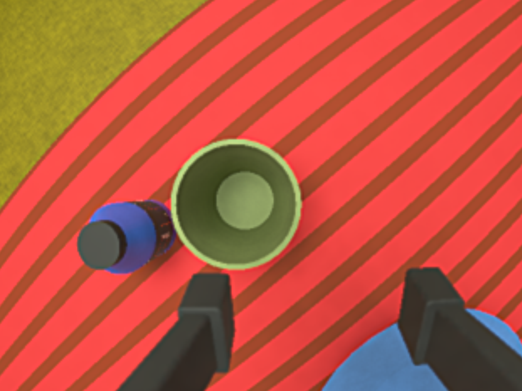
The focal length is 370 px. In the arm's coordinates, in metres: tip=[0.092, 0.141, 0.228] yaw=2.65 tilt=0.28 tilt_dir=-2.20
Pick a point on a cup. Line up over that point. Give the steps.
Cup: pixel (235, 203)
Going straight down, the gripper lands at: (284, 228)
Offset right in the image ≈ -0.040 m
Offset up in the image ≈ 0.023 m
Image right, in the arm's axes = (cos(yaw), sin(yaw)) = (cos(2.65), sin(2.65)) = (-0.882, 0.472)
Image up, in the arm's axes = (-sin(yaw), cos(yaw)) = (-0.472, -0.882)
Move = offset right · image right + offset up · image up = -0.040 · (-0.882, 0.472) + 0.023 · (-0.472, -0.882) = (0.024, -0.039) m
Target = tip + move = (0.092, 0.141) + (0.024, -0.039) = (0.116, 0.102) m
Distance to move = √(0.024² + (-0.039)²) = 0.046 m
Lined up before moving (within 0.02 m)? 0.046 ≥ 0.02, so no
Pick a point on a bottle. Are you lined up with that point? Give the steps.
Bottle: pixel (126, 235)
Going straight down, the gripper lands at: (284, 228)
Offset right in the image ≈ -0.103 m
Offset up in the image ≈ 0.008 m
Image right, in the arm's axes = (cos(yaw), sin(yaw)) = (cos(2.65), sin(2.65)) = (-0.882, 0.472)
Image up, in the arm's axes = (-sin(yaw), cos(yaw)) = (-0.472, -0.882)
Move = offset right · image right + offset up · image up = -0.103 · (-0.882, 0.472) + 0.008 · (-0.472, -0.882) = (0.087, -0.056) m
Target = tip + move = (0.092, 0.141) + (0.087, -0.056) = (0.179, 0.085) m
Distance to move = √(0.087² + (-0.056)²) = 0.103 m
Lined up (within 0.02 m)? 0.103 ≥ 0.02, so no
